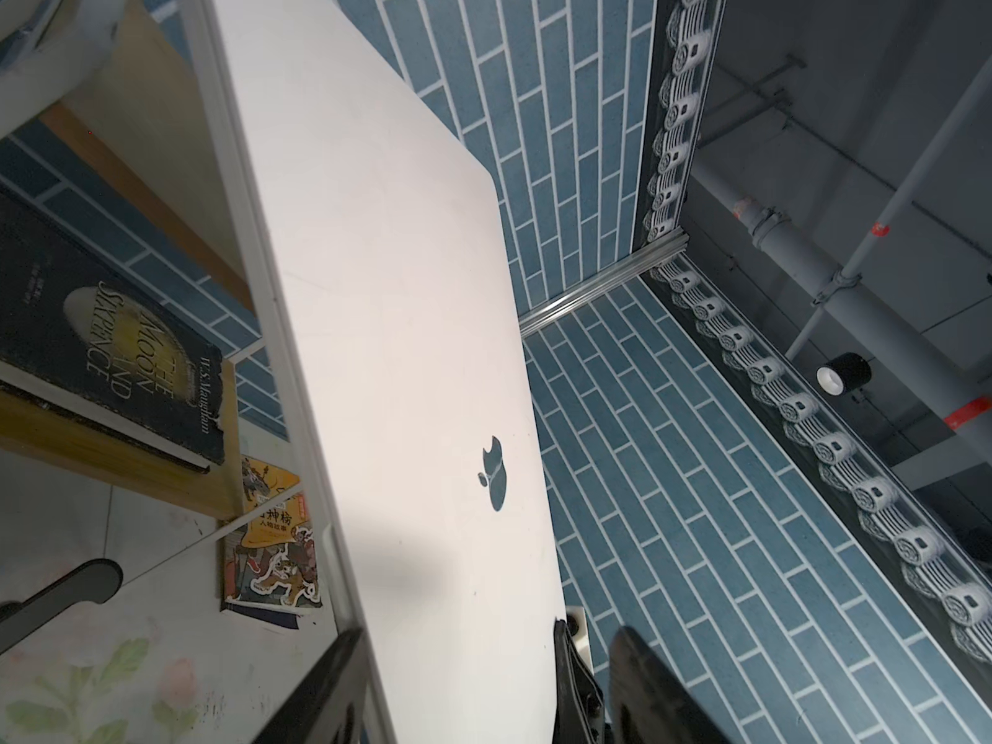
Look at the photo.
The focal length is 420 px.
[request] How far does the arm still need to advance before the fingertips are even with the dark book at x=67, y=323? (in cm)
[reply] 22.8 centimeters
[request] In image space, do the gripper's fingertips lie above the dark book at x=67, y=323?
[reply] no
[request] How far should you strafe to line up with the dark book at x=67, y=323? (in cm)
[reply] left: 30.2 centimeters
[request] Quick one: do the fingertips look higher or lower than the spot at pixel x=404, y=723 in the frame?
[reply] higher
